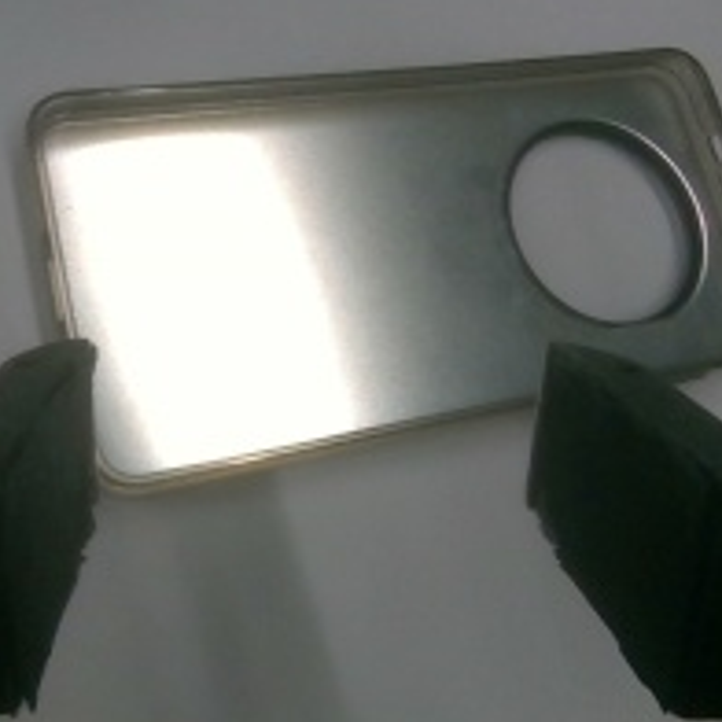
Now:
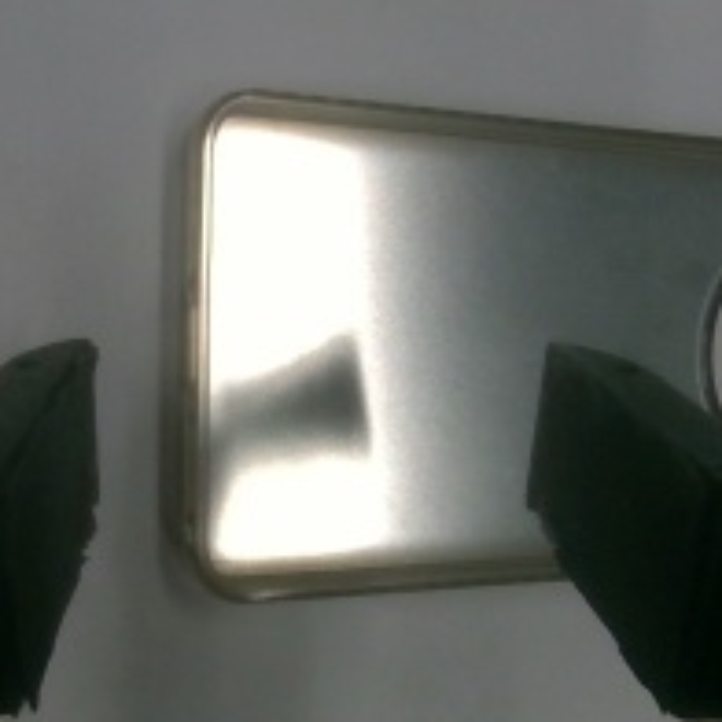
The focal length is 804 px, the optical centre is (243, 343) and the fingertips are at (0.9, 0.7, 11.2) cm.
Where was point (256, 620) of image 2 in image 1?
[177, 509]
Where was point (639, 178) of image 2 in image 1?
[409, 112]
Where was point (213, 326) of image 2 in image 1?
[74, 277]
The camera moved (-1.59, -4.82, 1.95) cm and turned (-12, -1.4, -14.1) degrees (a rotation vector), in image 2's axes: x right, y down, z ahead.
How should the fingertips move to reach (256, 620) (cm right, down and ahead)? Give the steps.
In image 1: (177, 509)
Lens distortion: small
Corrected for the turn = (177, 509) rotated by (12, 1.4, 14.1) degrees = (180, 322)
Parallax in y = 322 - 620 = -298 px
Pixels from centre = 322 - 343 = -21 px
Depth = (focal length * move down - pixels from centre * move ahead) / parallax = (804 * (-4.82) - (-21) * 1.95) / (-298) = (-3875.28 - (-40.95)) / (-298) = -3834.33 / (-298) = 12.9 cm
Right of the camera = (x - centre x) * depth / focal length = (256 - 243) * 12.9 / 804 = 0.2 cm
Down from the camera = (y - centre y) * depth / focal length = (620 - 343) * 12.9 / 804 = 4.4 cm
Offset = (right, down, depth) - fingertips = (0.2, 4.4, 12.9) - (0.9, 0.7, 11.2) = (-0.7, 3.7, 1.7) cm
Between the fingers? no
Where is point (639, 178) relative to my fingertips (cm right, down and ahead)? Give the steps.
In image 1: (409, 112)
Lens distortion: small
Corrected for the turn = (409, 112) rotated by (12, 1.4, 14.1) degrees = (522, -29)
Parallax in y = -29 - 178 = -207 px
Pixels from centre = -29 - 343 = -372 px
Depth = (focal length * move down - pixels from centre * move ahead) / parallax = (804 * (-4.82) - (-372) * 1.95) / (-207) = (-3875.28 - (-725.4)) / (-207) = -3149.88 / (-207) = 15.2 cm
Right of the camera = (x - centre x) * depth / focal length = (639 - 243) * 15.2 / 804 = 7.5 cm
Down from the camera = (y - centre y) * depth / focal length = (178 - 343) * 15.2 / 804 = -3.1 cm
Offset = (right, down, depth) - fingertips = (7.5, -3.1, 15.2) - (0.9, 0.7, 11.2) = (6.6, -3.8, 4.0) cm
Between the fingers? no
